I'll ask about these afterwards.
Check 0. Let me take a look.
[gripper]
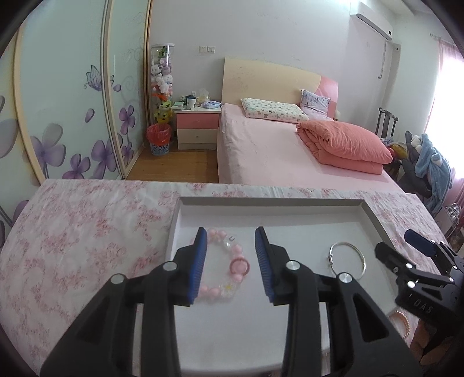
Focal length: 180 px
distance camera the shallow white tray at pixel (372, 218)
24 cm
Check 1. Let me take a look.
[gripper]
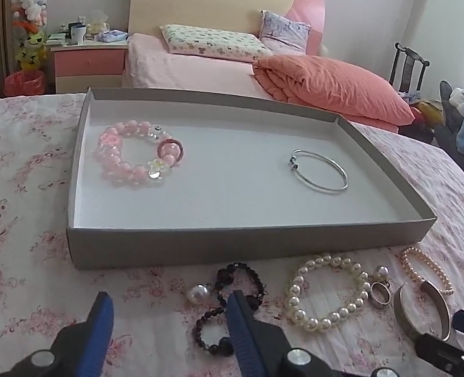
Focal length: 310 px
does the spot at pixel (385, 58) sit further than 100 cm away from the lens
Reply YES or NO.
YES
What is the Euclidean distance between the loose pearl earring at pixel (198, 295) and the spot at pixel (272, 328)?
8 cm
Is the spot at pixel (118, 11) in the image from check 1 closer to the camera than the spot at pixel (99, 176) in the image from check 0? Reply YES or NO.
NO
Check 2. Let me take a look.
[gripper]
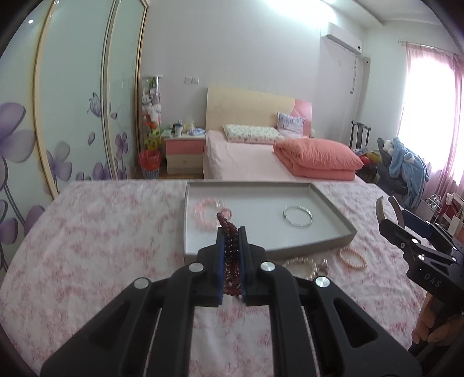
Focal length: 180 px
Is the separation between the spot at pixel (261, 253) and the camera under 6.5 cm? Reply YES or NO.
NO
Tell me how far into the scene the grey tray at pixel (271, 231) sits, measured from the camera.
33 cm
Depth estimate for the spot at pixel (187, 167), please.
204 cm
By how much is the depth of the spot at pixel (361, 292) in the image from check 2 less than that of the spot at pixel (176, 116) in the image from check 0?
143 cm
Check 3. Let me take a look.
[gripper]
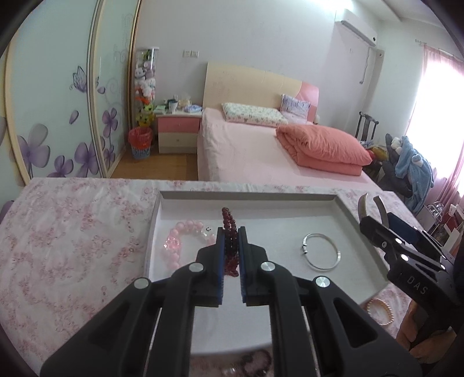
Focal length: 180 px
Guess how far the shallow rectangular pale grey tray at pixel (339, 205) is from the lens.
30 cm
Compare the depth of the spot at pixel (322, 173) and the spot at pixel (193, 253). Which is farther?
The spot at pixel (322, 173)
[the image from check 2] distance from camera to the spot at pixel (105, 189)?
39 cm
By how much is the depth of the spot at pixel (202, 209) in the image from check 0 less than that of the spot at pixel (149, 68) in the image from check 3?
112 cm
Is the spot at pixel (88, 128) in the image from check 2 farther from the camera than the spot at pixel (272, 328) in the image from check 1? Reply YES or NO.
YES
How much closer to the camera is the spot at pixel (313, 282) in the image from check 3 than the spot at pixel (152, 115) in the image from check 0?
168 cm
